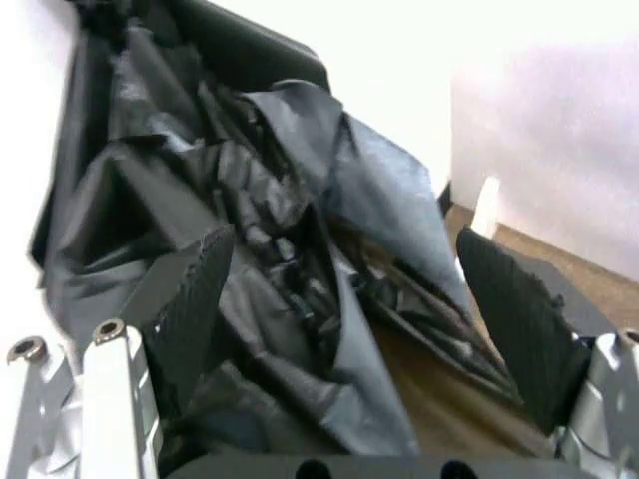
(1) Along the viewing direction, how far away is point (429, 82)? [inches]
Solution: 23.7 inches
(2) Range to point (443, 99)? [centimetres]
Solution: 64.8 centimetres
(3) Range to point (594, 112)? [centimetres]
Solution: 47.4 centimetres
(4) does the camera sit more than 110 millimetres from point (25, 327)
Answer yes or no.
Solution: Yes
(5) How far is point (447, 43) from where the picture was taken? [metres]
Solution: 0.591 metres
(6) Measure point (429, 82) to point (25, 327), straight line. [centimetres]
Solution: 62.6 centimetres
